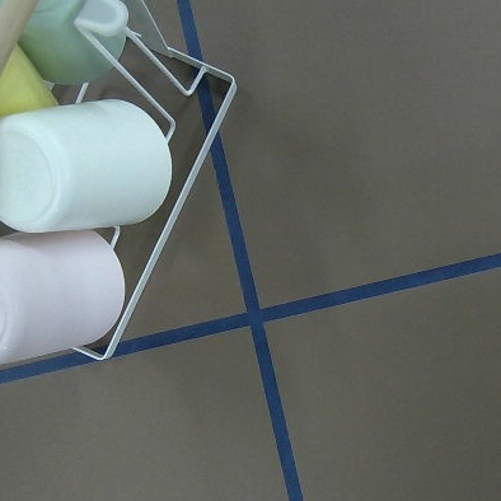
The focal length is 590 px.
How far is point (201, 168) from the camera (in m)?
0.441
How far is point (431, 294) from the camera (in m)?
0.428
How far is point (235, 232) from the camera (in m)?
0.438
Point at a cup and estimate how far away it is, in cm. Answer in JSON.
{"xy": [13, 298], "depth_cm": 27.6}
